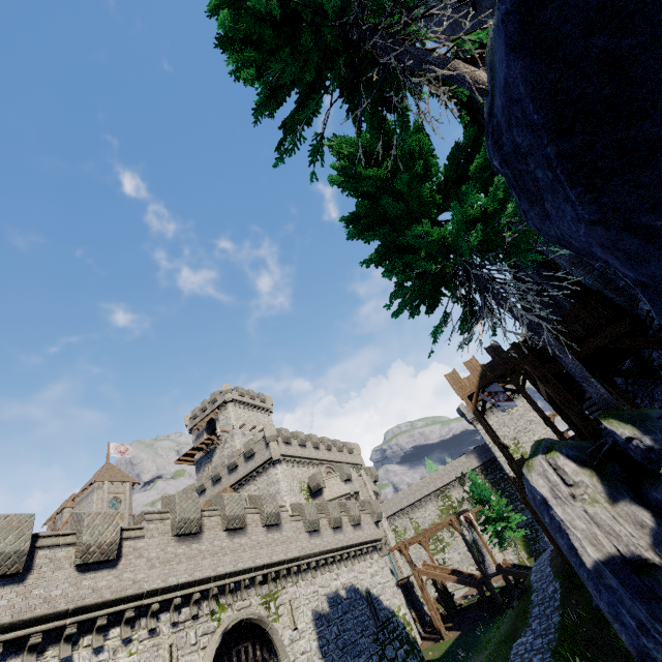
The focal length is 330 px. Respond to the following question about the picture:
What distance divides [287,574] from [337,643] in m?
5.04

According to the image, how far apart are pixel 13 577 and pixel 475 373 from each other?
28.1 meters

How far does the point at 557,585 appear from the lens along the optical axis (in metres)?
17.2

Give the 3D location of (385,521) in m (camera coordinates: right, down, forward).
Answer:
(6.55, 23.01, 39.91)

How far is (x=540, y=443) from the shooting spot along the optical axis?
748cm

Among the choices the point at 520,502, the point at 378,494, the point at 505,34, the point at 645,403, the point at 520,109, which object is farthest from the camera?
the point at 520,502

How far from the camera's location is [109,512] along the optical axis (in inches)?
549

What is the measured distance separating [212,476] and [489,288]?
140ft

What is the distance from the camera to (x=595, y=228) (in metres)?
3.09

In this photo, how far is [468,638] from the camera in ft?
82.3

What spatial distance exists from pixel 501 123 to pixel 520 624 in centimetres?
2273

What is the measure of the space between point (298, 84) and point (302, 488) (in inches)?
1541

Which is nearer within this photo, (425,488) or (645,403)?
(645,403)

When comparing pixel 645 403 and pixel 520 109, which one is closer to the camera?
pixel 520 109

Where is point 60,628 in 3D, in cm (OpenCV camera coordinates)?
(-928, 1021, 1136)

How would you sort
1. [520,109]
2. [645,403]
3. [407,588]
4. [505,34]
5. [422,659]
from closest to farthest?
[505,34] < [520,109] < [645,403] < [422,659] < [407,588]

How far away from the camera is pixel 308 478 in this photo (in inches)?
1526

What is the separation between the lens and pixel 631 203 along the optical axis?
274cm

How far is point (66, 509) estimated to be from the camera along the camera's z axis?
180 feet

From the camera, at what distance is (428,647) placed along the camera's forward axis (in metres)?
29.4

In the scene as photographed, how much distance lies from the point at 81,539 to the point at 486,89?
722 inches

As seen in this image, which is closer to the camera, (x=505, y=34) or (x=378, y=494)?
(x=505, y=34)

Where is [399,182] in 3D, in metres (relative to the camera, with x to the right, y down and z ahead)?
(1.67, -3.61, 8.04)
